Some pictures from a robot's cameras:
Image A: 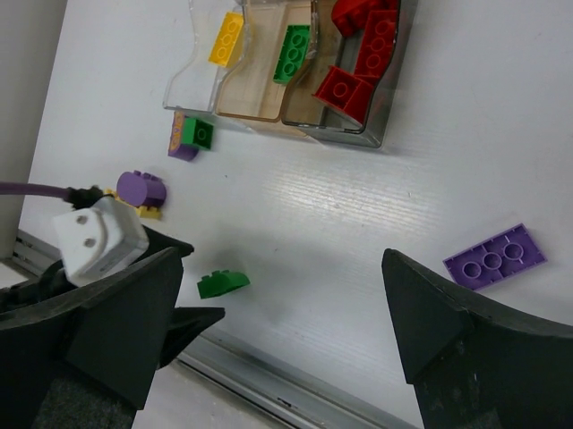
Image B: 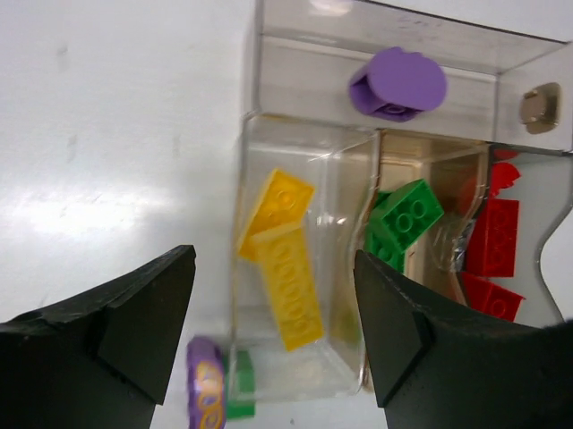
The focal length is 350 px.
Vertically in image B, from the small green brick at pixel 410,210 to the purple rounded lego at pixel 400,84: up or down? up
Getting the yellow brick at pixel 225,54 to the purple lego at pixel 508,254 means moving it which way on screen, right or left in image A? right
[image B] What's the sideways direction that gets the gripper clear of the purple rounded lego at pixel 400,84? left
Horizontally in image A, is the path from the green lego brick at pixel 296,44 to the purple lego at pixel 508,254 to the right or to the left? right
